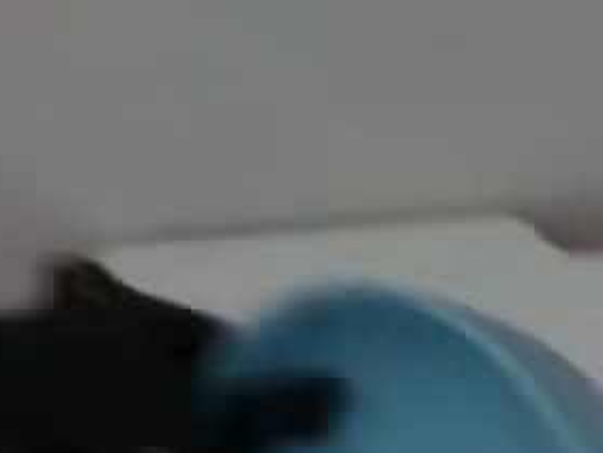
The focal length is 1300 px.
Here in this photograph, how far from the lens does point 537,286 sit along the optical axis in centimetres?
51.8

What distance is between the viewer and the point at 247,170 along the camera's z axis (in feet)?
2.097

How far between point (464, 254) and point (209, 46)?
0.471 ft

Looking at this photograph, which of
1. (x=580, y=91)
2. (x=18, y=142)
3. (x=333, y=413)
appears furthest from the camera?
(x=18, y=142)

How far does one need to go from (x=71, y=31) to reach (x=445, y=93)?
0.605 ft

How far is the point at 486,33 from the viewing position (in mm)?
476

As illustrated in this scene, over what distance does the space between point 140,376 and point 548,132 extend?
26.4 centimetres

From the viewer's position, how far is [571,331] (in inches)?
19.29

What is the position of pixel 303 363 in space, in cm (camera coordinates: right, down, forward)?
(0.1, 3.6, 34.4)

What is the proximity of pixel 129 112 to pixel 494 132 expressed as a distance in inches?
7.80

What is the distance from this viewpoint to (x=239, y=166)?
0.639 meters

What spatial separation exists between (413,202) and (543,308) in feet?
0.363

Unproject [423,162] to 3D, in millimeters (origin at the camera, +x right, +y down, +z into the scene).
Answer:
(54, -28, 571)

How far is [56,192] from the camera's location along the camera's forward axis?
74.3 centimetres

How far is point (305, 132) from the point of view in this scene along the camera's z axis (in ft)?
1.935

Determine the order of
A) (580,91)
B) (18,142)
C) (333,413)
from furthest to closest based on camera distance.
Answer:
1. (18,142)
2. (580,91)
3. (333,413)

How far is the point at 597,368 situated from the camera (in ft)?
1.543

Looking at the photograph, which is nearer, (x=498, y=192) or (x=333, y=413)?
(x=333, y=413)

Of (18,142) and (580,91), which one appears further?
(18,142)

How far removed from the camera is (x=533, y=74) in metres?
0.485

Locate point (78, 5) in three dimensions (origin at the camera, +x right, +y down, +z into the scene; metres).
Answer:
(-0.099, -0.098, 0.579)

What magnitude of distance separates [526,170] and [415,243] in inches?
2.90
